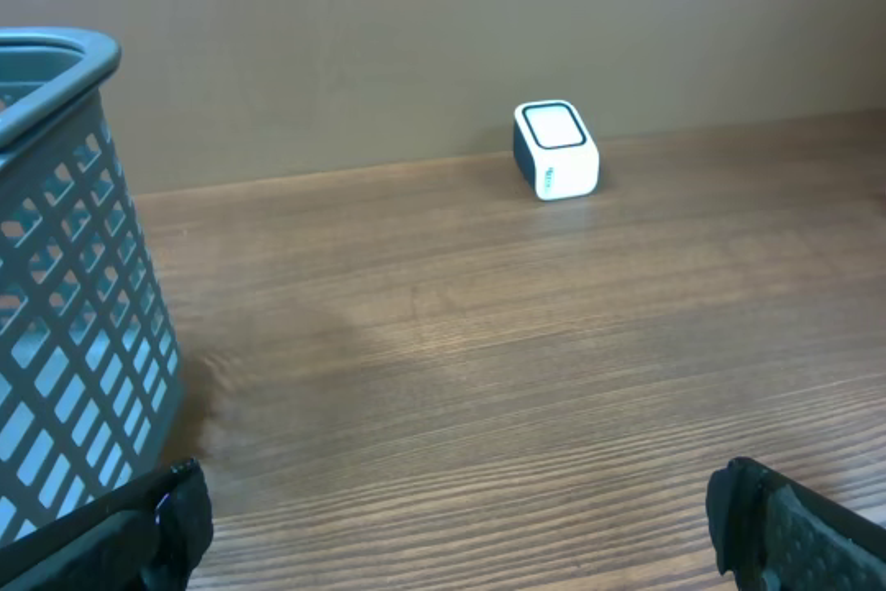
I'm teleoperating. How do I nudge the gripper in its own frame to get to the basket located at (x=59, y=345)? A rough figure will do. Left 21 cm / down 7 cm / forward 17 cm
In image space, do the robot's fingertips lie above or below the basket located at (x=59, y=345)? Below
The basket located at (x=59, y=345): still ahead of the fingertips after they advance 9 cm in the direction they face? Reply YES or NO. YES
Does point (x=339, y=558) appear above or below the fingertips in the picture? Below
